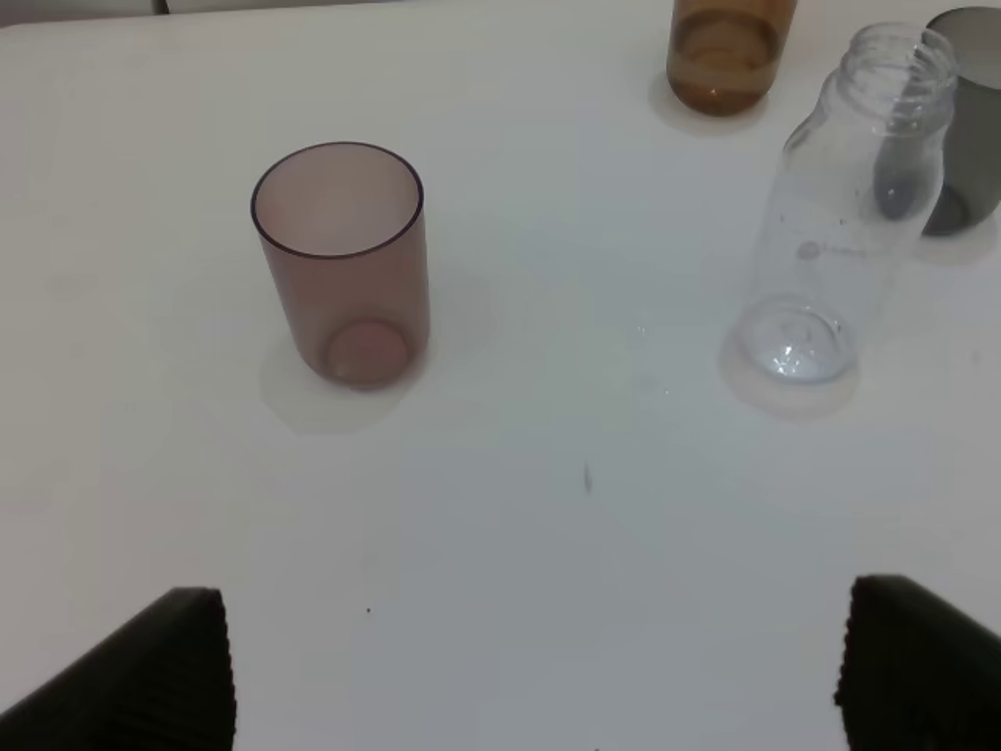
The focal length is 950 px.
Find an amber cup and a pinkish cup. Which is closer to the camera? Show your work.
Amber cup: pixel (726, 49), depth ≈ 55.0 cm
Pinkish cup: pixel (344, 262), depth ≈ 38.7 cm
Depths: 38.7 < 55.0
Closer: pinkish cup
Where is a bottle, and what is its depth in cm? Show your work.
Pixel: (839, 235)
Opposite edges: (769, 193), (915, 242)
Span in pixels = √((915 - 769)² + (242 - 193)²) = 154 px
True span ≈ 6.3 cm
Depth = focal length × true span / span in pixels = 950 × 6.3 / 154 = 38.9 cm
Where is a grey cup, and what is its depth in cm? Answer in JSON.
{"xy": [967, 116], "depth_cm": 45.6}
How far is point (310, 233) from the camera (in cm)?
44.4
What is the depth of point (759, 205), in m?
0.541
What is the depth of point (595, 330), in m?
0.483
